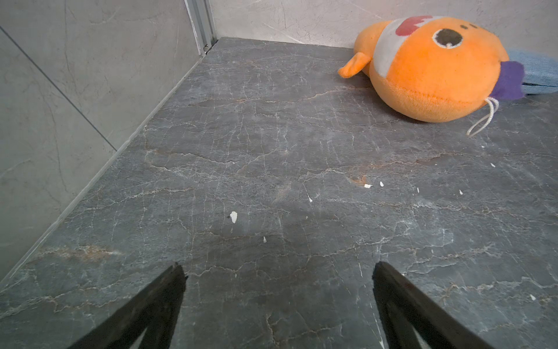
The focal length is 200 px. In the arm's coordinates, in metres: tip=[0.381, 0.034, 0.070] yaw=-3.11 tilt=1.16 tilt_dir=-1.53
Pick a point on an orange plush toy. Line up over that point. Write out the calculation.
Orange plush toy: at (432, 69)
Going straight down, the gripper lands at: (279, 297)
Error right in the picture ≈ 0.139 m
Error up in the picture ≈ 0.154 m
Picture right, in the arm's axes = (cos(yaw), sin(yaw)) = (cos(-3.11), sin(-3.11)) = (-1.000, -0.032)
Picture up, in the arm's axes = (-sin(yaw), cos(yaw)) = (0.032, -1.000)
Move = error right × picture right + error up × picture up = 0.139 × (-1.000, -0.032) + 0.154 × (0.032, -1.000) = (-0.134, -0.158) m
Goal = tip + move = (0.381, 0.034) + (-0.134, -0.158) = (0.247, -0.124) m
Distance to move = √((-0.134)² + (-0.158)²) = 0.207 m
Already lined up (within 0.02 m)? 0.207 ≥ 0.02, so no
